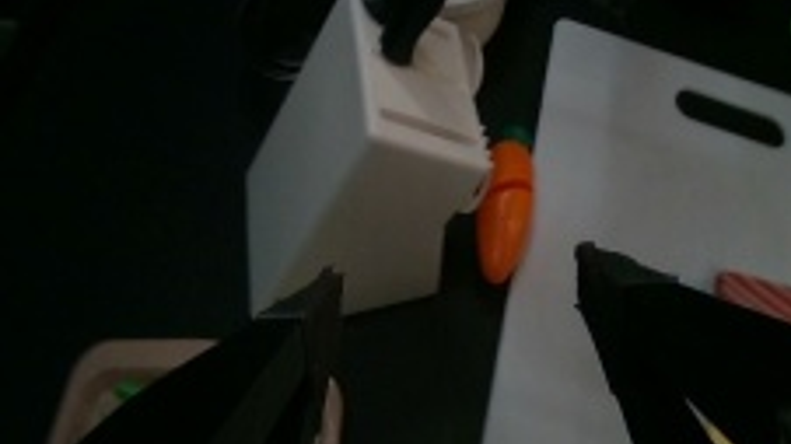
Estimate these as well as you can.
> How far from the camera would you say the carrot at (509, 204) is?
around 33.5 cm
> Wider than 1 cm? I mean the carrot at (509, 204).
yes
